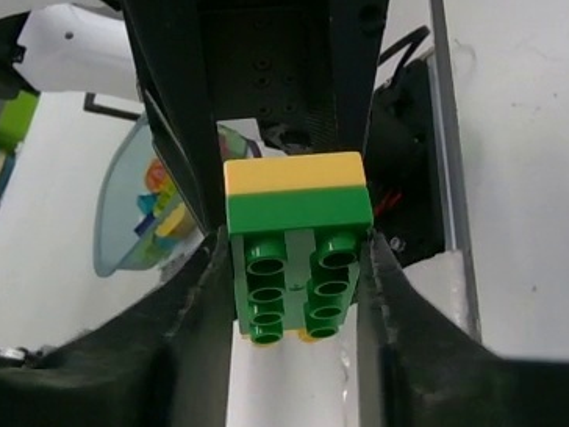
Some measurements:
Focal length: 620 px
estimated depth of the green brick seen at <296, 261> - 14.5 cm
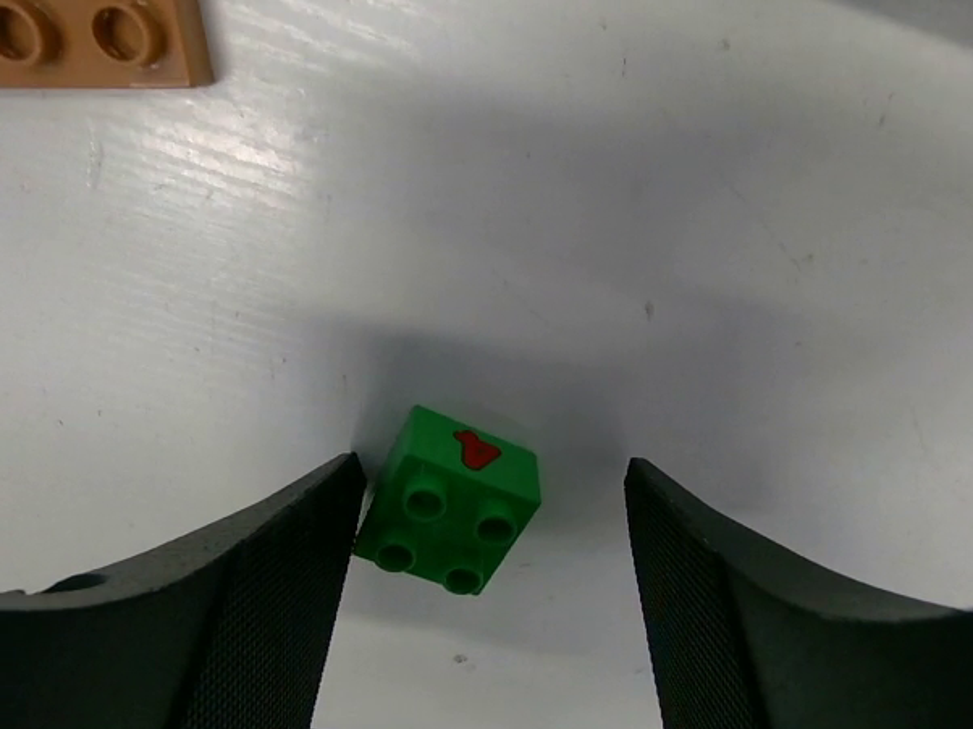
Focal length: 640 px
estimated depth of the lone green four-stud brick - 13.1 cm
